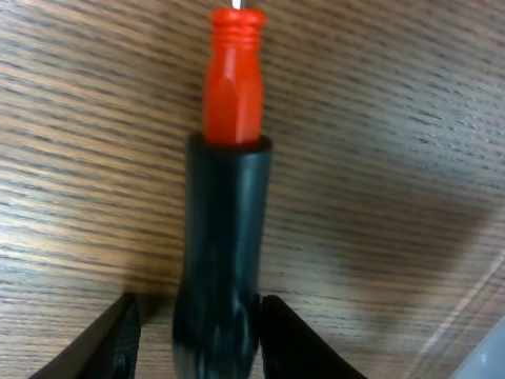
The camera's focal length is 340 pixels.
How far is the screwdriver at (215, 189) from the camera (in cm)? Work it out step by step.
Actual span ≈ 1.7 cm
Opposite edges: (186, 187), (267, 193)
Span in the image = √((267 - 186)² + (193 - 187)²) = 81 px
Depth = focal length × actual span / span in the image = 340 × 1.7 / 81 = 7.1 cm
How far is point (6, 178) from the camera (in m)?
0.077
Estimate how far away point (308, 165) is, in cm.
8.6
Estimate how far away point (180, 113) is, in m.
0.076
